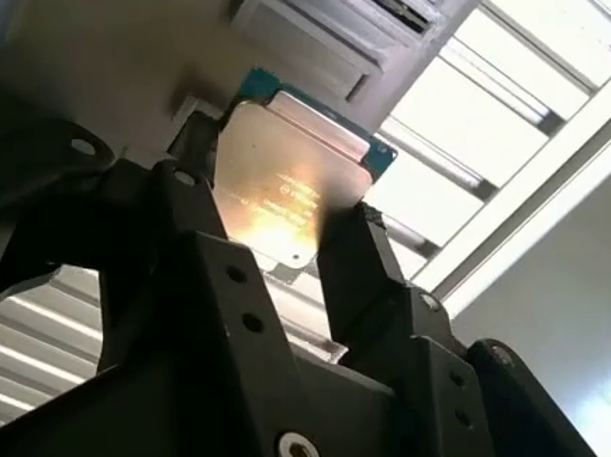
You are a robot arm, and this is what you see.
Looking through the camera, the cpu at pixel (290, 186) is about 14.3 centimeters away.
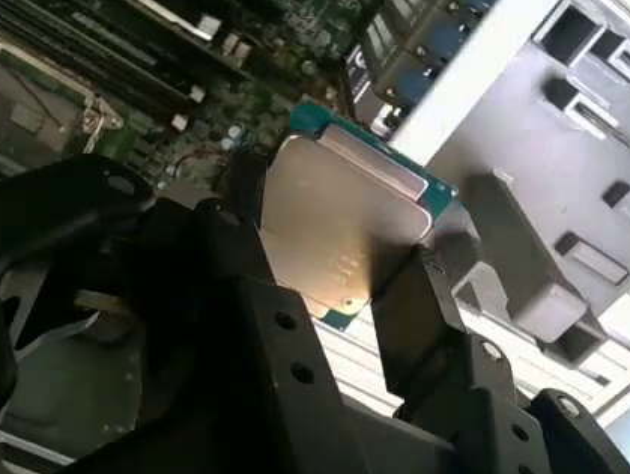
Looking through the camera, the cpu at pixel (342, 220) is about 14.2 centimeters away.
